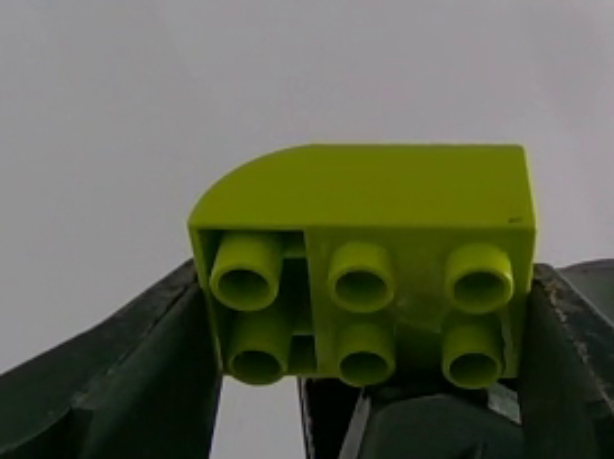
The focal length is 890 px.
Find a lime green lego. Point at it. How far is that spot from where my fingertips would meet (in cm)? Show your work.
Where the fingertips would meet: pixel (369, 279), depth ≈ 14.9 cm
Lime green lego: pixel (356, 262), depth ≈ 11.9 cm
Forward = object depth − fingertip depth = 11.9 − 14.9 = -3.0 cm
Right of the fingertips ≈ -0.1 cm
Down from the fingertips ≈ -0.6 cm
Straight-line distance = √(forward² + right² + down²) = √((-3.0)² + (-0.1)² + (-0.6)²) = 3.1 cm
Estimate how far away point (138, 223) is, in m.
0.650
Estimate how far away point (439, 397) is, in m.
0.136
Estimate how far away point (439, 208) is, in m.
0.123
